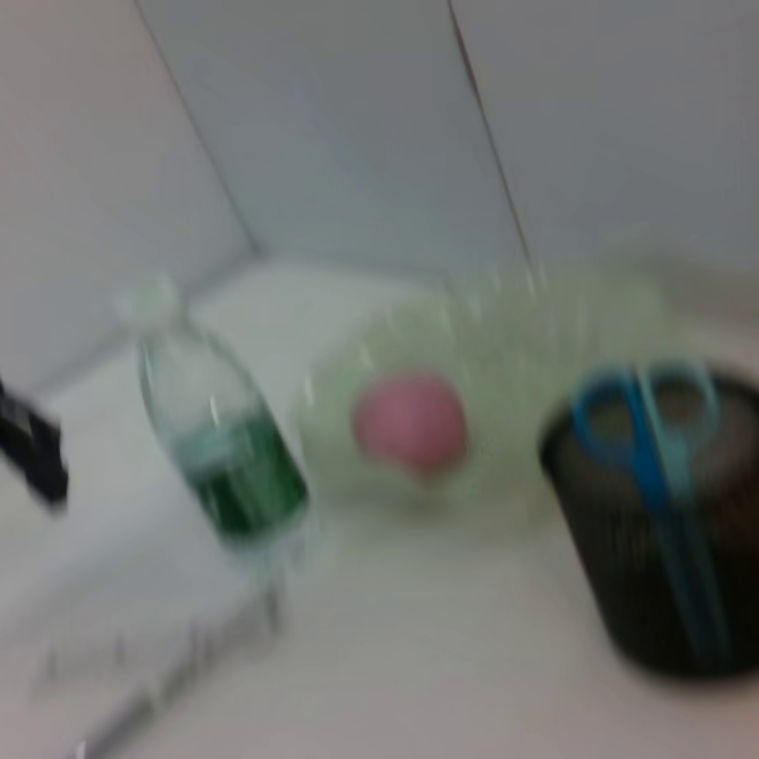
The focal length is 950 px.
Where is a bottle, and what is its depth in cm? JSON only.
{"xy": [215, 426], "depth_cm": 48.5}
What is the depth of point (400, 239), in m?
0.774
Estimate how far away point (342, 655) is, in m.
0.456
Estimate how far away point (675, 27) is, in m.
0.475
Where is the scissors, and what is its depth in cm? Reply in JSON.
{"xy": [658, 454], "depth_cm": 36.3}
